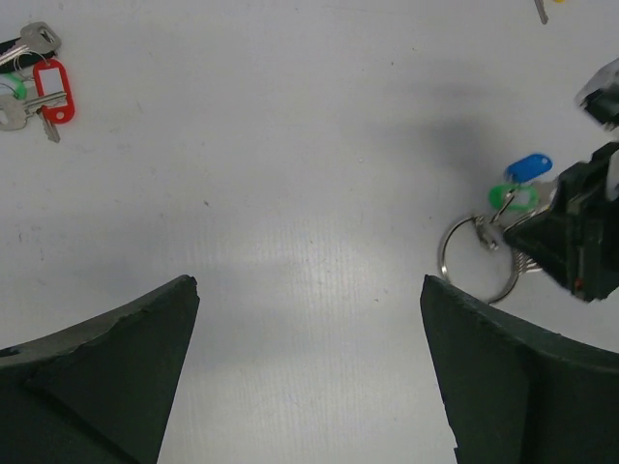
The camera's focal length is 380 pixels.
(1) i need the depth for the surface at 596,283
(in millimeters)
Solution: Around 260 millimeters
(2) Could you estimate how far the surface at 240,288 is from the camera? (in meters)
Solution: Around 0.301 meters
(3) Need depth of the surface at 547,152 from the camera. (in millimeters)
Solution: Around 375 millimeters
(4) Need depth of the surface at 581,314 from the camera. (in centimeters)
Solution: Around 37.0 centimeters
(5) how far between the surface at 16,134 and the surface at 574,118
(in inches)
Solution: Around 19.7 inches
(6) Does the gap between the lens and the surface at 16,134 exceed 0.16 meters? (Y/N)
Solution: Y
